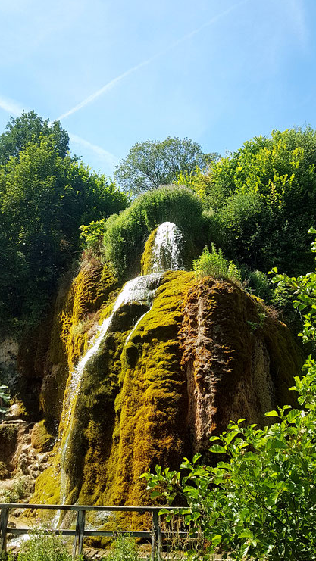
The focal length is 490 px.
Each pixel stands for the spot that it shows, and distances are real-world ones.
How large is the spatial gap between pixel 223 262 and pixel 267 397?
8.14 feet

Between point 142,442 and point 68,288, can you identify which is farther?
point 68,288

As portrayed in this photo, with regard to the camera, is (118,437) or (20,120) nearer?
(118,437)

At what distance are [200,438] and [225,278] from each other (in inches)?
107

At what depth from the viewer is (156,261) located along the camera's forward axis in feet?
38.5

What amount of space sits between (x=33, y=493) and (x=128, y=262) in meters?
5.79

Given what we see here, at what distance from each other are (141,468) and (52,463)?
4.24 m

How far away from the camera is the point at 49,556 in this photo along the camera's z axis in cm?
427

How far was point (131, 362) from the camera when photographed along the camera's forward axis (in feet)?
27.5

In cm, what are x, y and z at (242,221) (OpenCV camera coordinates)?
(256, -178, 1495)

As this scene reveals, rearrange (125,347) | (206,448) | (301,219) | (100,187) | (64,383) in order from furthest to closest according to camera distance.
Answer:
(100,187), (301,219), (64,383), (125,347), (206,448)

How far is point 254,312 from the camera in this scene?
8.86 m

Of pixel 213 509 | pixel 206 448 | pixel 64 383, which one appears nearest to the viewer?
pixel 213 509

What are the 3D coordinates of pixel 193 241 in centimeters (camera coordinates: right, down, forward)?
(97, -107, 1345)

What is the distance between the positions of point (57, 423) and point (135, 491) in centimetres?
598

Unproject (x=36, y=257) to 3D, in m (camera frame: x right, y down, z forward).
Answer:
(-3.91, -0.73, 16.01)

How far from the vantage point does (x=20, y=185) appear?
1643 cm

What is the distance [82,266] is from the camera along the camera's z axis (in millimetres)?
13904

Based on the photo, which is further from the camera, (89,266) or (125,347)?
(89,266)

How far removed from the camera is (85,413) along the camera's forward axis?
340 inches

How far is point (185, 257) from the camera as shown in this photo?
38.6 ft

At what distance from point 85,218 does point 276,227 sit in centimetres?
655

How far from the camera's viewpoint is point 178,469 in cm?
713
